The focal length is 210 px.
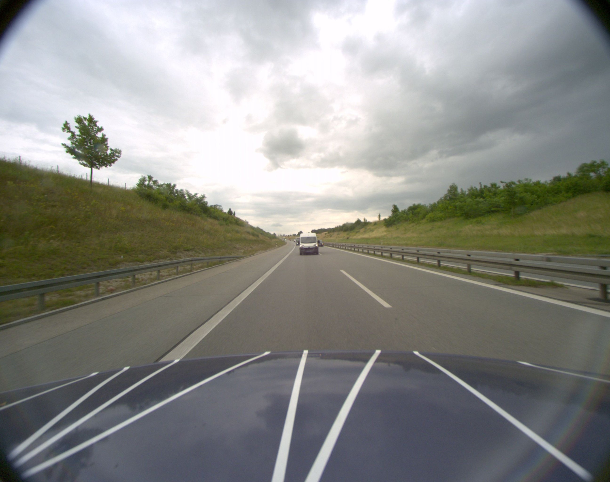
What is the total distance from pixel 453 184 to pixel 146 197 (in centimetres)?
6670

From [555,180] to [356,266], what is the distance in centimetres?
4259

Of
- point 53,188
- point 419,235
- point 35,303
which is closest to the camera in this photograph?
point 35,303

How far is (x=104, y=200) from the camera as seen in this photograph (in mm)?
17123

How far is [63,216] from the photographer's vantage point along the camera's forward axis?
11.5 meters

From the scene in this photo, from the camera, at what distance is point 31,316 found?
4.98 metres

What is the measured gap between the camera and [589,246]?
17.9 metres

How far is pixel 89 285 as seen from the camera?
19.9 ft

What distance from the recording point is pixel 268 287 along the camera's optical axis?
7.85 meters

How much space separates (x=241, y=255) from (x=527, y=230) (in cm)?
3318

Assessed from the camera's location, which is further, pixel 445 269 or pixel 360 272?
pixel 445 269

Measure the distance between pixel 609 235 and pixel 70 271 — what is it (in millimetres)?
35639

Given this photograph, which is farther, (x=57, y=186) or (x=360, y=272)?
(x=57, y=186)

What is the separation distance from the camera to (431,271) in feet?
33.1

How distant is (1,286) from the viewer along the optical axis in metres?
6.28

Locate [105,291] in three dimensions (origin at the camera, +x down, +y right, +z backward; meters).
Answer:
(1.66, -6.99, -7.44)

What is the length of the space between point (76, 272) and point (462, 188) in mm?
64650

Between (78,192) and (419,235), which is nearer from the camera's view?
(78,192)

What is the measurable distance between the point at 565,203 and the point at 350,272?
35.6 m

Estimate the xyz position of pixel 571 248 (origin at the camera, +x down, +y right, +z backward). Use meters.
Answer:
(0.46, 22.75, -18.34)

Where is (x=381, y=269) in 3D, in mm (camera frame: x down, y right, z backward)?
(1375, 3922, -11214)

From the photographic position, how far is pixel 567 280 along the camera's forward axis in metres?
5.34

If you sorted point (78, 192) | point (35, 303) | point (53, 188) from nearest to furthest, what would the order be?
point (35, 303), point (53, 188), point (78, 192)
